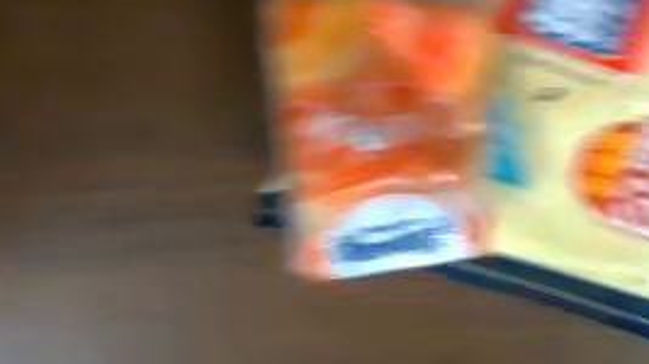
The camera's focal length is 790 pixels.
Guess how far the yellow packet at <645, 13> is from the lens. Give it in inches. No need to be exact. The camera is 8 in from the yellow packet at <645, 13>.
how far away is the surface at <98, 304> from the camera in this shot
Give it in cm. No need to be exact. Its depth is about 28 cm.
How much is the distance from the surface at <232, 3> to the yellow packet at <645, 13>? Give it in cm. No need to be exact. approx 12 cm
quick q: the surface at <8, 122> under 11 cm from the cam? No.
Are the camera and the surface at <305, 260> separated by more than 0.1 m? Yes.
